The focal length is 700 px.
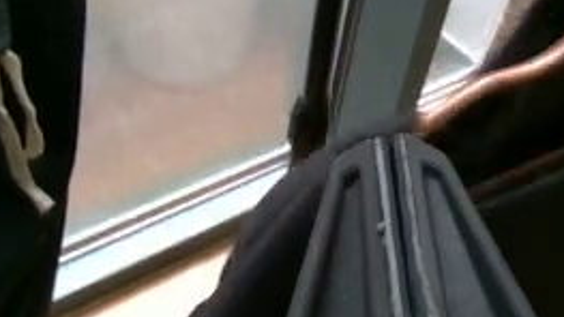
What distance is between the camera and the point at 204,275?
1393 mm

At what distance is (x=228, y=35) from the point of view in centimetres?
123.7

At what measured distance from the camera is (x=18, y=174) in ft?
1.383

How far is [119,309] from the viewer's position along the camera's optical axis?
1.326m

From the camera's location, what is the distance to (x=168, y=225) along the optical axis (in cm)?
140.0

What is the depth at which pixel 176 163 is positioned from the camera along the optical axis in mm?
1392

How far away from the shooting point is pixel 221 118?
1376 mm

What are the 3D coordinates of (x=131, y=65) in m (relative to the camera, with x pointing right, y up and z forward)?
(-0.244, 0.153, 1.170)

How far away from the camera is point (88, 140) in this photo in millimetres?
1228

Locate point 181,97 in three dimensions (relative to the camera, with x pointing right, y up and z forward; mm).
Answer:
(-179, 110, 1277)

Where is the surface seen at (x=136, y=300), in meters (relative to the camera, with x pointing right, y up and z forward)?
(-0.277, -0.273, 1.343)

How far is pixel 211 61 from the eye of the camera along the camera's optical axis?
125.9 centimetres
